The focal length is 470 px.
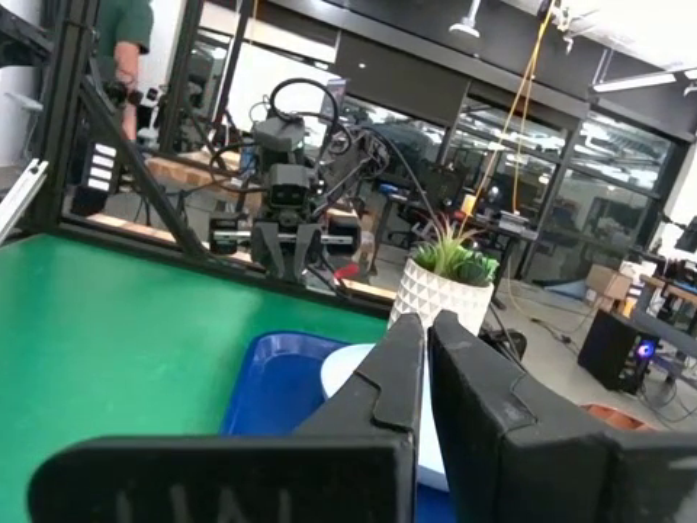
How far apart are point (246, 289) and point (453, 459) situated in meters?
0.69

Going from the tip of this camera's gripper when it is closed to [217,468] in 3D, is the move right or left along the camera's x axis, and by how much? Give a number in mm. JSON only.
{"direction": "left", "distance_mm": 30}

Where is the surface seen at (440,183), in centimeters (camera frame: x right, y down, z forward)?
(74.8, -62.7, 375.8)

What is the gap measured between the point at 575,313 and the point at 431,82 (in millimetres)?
2664

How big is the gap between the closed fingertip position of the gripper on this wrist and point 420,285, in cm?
54.9

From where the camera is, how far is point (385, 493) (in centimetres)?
3.5

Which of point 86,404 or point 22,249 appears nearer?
point 86,404

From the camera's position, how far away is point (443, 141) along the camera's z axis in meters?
4.46

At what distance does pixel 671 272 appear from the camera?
3.33 meters

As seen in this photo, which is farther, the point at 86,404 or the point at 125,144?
the point at 125,144

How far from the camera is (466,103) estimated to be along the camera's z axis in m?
4.38

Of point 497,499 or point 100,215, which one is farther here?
point 100,215

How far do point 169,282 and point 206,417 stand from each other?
0.31 meters

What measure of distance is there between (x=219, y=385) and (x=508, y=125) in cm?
453.3

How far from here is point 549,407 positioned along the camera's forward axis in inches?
2.47

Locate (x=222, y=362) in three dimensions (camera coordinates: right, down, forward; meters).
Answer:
(-0.133, 0.108, 0.520)

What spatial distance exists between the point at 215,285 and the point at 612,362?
317.7 cm

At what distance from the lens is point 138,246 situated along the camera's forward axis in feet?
2.45

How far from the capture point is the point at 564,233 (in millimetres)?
4662

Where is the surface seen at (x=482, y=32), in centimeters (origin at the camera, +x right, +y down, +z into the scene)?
(124.5, -211.7, 423.7)

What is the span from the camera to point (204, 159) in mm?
1917

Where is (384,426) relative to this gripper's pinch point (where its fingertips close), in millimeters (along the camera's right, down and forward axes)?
(-16, 3, -48)

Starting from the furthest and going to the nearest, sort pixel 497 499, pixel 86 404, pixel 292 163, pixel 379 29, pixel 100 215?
1. pixel 379 29
2. pixel 100 215
3. pixel 292 163
4. pixel 86 404
5. pixel 497 499

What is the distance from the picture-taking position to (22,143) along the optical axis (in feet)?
11.95

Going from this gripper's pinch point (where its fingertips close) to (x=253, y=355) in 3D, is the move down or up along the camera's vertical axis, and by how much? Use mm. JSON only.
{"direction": "down", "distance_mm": 82}

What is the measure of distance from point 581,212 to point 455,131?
155.8 cm

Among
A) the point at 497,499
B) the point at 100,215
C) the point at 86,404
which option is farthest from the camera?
the point at 100,215
